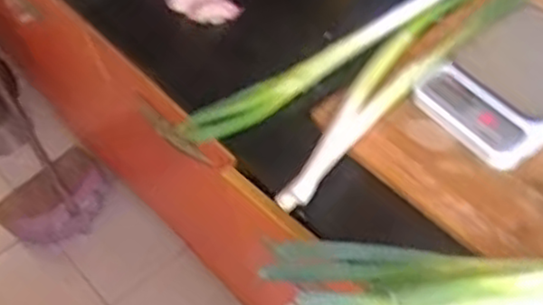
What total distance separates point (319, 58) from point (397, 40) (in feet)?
0.317

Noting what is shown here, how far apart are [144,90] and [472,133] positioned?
21.97 inches

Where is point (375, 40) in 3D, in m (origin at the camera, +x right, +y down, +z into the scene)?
(0.127, -0.137, 0.885)

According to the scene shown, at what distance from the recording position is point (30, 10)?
1.650 meters

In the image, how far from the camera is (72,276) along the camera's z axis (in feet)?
5.560

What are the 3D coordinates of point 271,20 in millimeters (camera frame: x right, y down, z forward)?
(1, -208, 1160)

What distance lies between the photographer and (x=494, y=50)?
0.809 metres

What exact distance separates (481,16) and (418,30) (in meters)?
0.078

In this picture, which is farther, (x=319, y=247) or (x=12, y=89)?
(x=12, y=89)

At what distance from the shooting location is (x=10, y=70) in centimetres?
187.4

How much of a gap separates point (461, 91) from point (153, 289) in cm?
103.5

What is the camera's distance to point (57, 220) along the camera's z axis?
175.6cm

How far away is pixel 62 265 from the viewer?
1.708 metres

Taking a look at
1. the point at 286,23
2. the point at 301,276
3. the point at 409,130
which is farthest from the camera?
the point at 286,23

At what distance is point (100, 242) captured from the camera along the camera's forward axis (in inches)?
67.63

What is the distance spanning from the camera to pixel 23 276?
5.612ft

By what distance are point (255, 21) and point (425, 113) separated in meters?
0.447

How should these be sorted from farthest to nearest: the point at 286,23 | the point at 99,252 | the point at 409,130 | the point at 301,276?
the point at 99,252, the point at 286,23, the point at 409,130, the point at 301,276

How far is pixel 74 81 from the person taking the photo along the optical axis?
6.102 ft

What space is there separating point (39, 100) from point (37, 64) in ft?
0.399

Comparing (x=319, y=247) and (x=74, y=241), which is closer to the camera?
(x=319, y=247)

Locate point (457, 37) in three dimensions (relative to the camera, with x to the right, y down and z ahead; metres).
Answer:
(0.222, -0.137, 0.859)

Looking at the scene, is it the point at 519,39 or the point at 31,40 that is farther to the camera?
the point at 31,40
